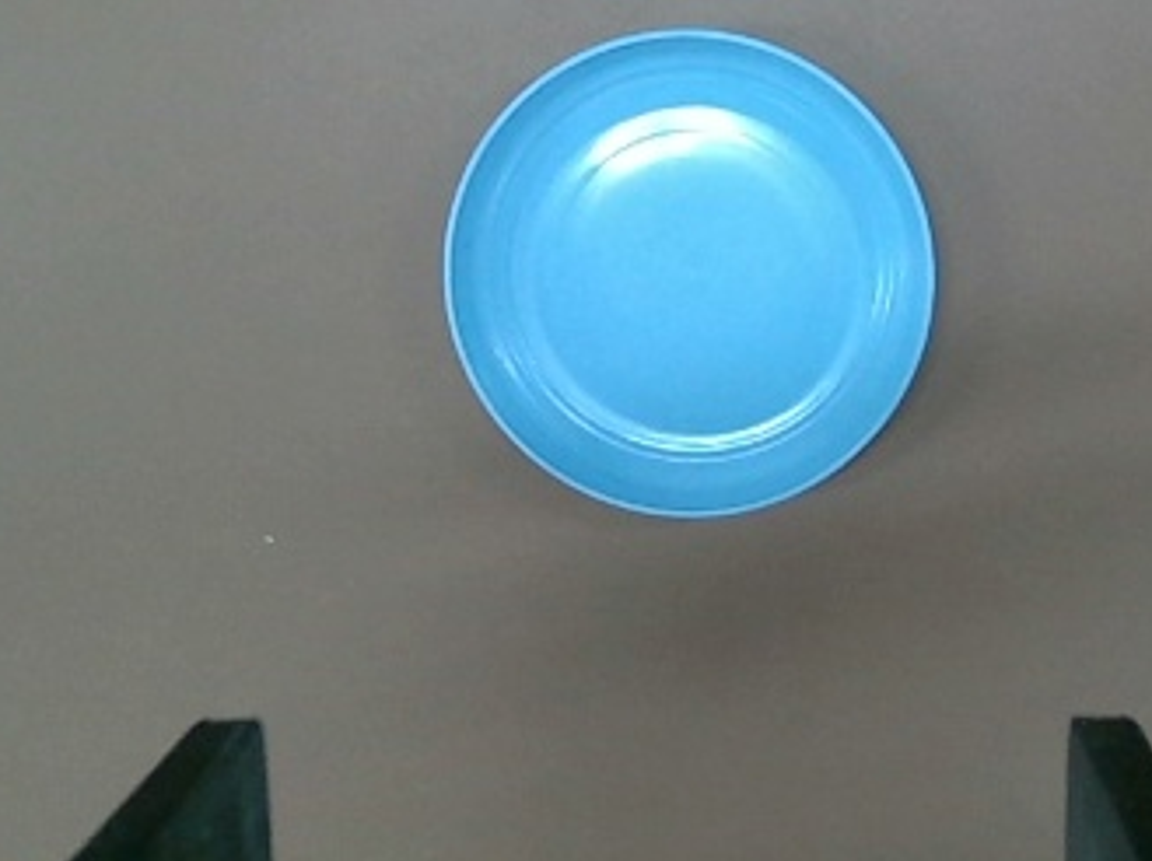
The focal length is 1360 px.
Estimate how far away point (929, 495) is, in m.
0.576
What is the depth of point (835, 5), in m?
0.559
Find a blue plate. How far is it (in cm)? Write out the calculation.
Position in the image: (695, 274)
Edges: (516, 99), (863, 446)
Apparent span = sqrt((863 - 516)**2 + (446 - 99)**2) = 491 px
Physical span ~ 19.8 cm
Distance = focal length * physical span / apparent span = 1360 * 19.8 / 491 = 54.8 cm
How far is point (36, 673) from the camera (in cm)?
59.9
